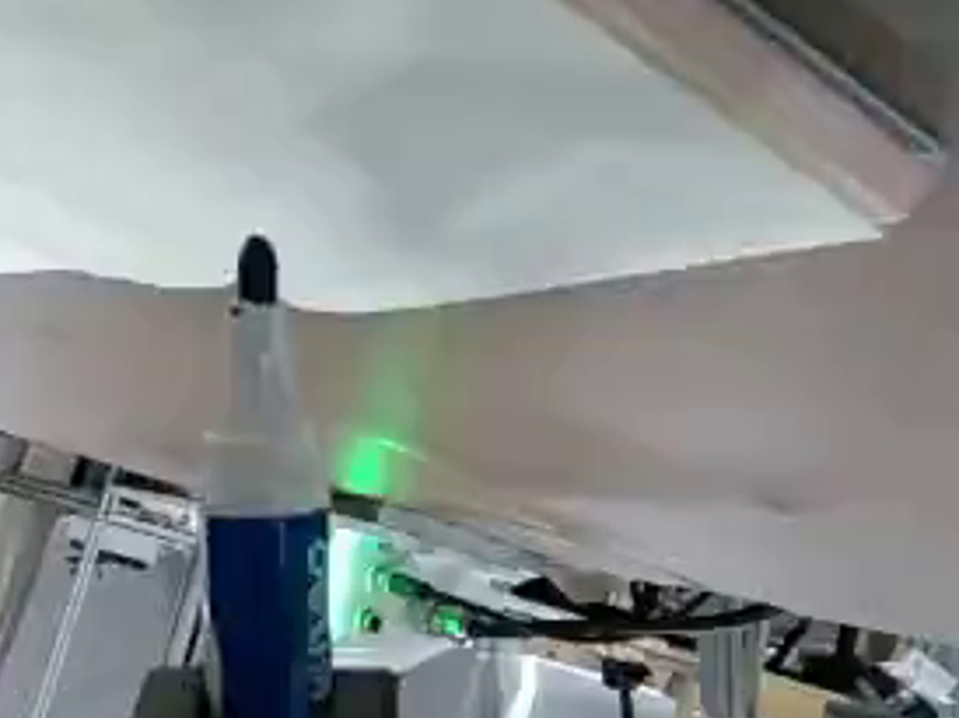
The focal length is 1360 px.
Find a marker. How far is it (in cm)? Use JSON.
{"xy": [267, 478], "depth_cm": 14.2}
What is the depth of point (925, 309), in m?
0.210
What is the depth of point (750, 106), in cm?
13.9
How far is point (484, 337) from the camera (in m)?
0.313
